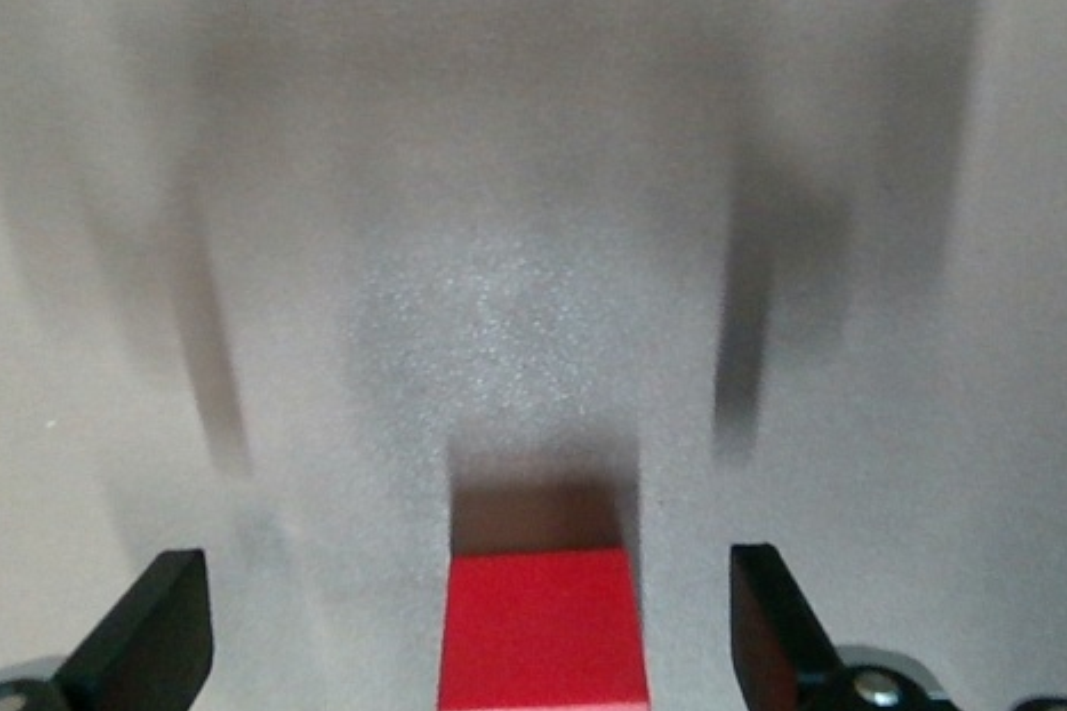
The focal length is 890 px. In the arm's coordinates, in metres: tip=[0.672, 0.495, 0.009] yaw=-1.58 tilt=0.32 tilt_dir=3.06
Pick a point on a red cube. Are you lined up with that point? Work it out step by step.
Red cube: pixel (542, 648)
Where the gripper would land: (470, 561)
Gap right in the picture ~ 0.014 m
Gap up in the picture ~ -0.004 m
Picture right, in the arm's axes = (cos(yaw), sin(yaw)) = (cos(-1.58), sin(-1.58)) = (-0.009, -1.000)
Picture up, in the arm's axes = (-sin(yaw), cos(yaw)) = (1.000, -0.009)
Move = gap right * picture right + gap up * picture up = 0.014 * (-0.009, -1.000) + (-0.004) * (1.000, -0.009) = (-0.004, -0.014) m
New position = tip + move = (0.672, 0.495) + (-0.004, -0.014) = (0.668, 0.481) m
Length of the move = sqrt((-0.004)**2 + (-0.014)**2) = 0.015 m
Lined up (within 0.02 m)? 0.015 < 0.02, so yes
